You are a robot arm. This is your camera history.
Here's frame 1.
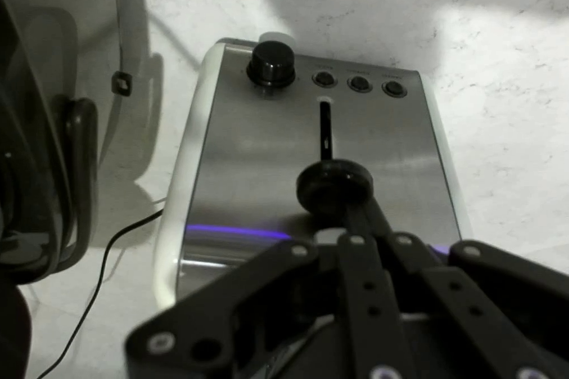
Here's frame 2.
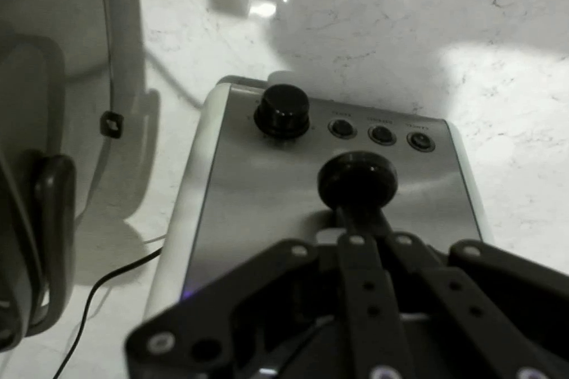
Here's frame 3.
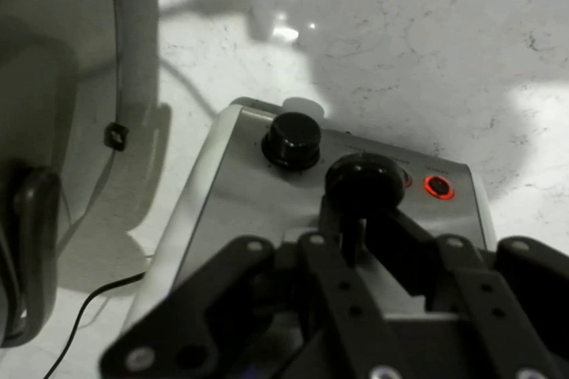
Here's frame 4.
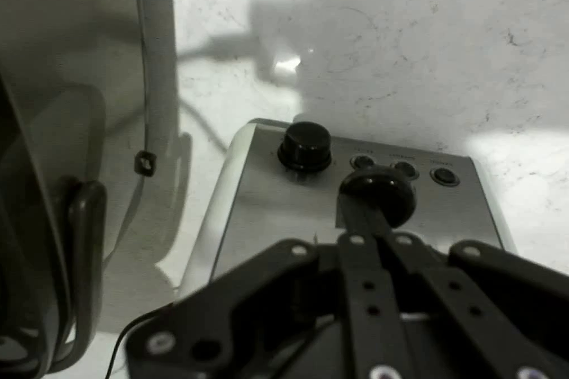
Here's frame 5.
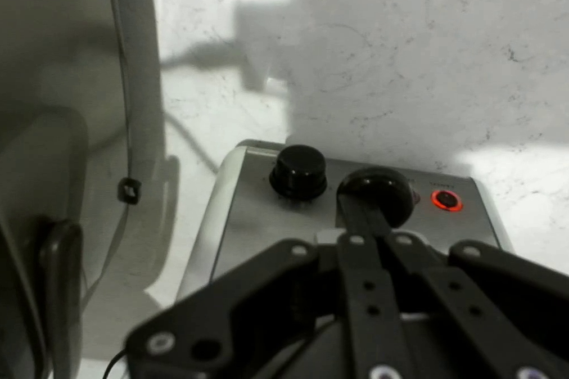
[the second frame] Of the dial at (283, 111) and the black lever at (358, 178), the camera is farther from the dial.
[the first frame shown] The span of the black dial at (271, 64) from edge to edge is 1.1 in.
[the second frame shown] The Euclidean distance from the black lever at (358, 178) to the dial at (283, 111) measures 2.4 in.
